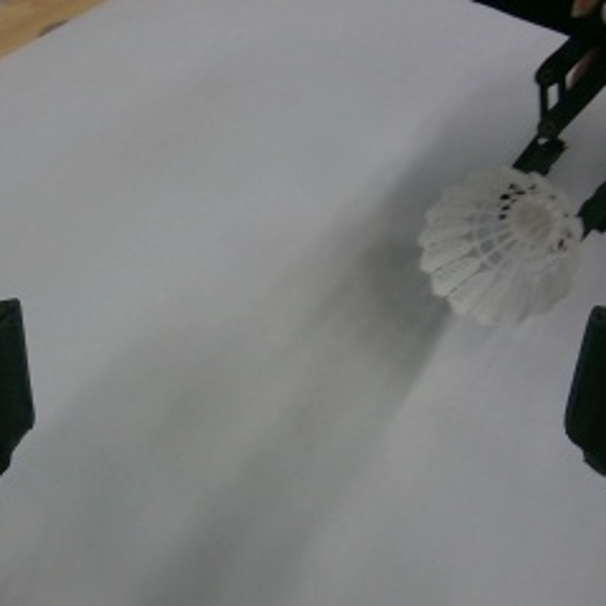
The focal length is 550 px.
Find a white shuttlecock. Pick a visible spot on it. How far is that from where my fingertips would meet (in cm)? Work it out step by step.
Where the fingertips would meet: pixel (294, 339), depth ≈ 11.4 cm
White shuttlecock: pixel (501, 236), depth ≈ 24.5 cm
Forward = object depth - fingertip depth = 24.5 - 11.4 = 13.1 cm
Right of the fingertips ≈ 10.4 cm
Down from the fingertips ≈ -3.8 cm
Distance = √(forward² + right² + down²) = √(13.1² + 10.4² + (-3.8)²) = 17.2 cm
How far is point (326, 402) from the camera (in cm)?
27.5
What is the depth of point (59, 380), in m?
0.275
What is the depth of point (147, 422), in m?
0.265
